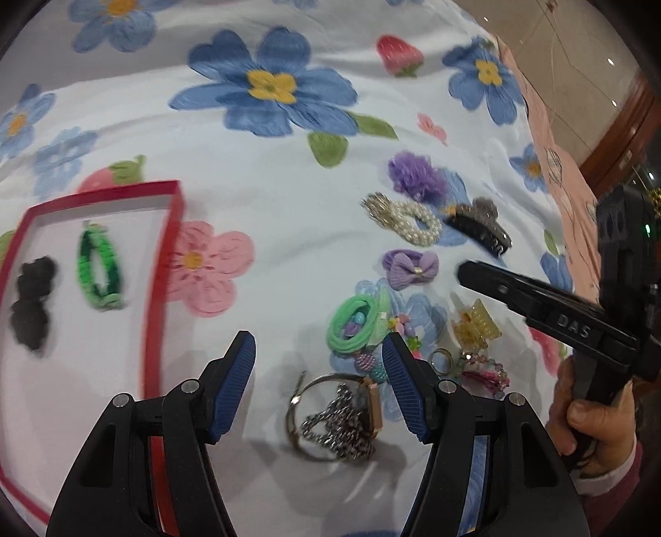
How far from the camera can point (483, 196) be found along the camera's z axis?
0.344m

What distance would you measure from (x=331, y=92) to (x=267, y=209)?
27.8 cm

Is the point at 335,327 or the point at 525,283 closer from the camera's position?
the point at 525,283

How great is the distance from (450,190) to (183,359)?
0.343 metres

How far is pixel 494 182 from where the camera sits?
43.7 centimetres

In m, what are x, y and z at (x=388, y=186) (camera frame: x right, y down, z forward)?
(0.080, -0.098, 0.275)

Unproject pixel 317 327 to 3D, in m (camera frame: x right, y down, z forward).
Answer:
(-0.001, 0.038, 0.173)

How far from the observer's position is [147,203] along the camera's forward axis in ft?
0.590

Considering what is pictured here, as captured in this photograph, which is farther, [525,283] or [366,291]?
[366,291]

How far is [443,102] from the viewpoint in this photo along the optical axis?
0.413 meters

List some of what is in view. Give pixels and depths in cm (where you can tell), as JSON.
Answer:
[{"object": "pink cloth", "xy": [558, 164]}, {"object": "green bracelet", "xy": [99, 269]}, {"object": "pearl scrunchie", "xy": [409, 221], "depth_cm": 24.5}, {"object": "floral bed sheet", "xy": [289, 164], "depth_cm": 23.8}, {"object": "purple bow tie", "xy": [409, 269]}, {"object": "black scrunchie", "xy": [30, 301]}]

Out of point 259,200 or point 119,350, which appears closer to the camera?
point 119,350

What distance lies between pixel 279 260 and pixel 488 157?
1.780 feet

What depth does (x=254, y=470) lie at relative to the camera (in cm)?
11.4

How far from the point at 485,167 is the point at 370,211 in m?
0.410

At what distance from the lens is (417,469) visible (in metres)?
0.127

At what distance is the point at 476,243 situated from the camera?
26.7 centimetres

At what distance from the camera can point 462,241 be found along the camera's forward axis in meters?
0.256
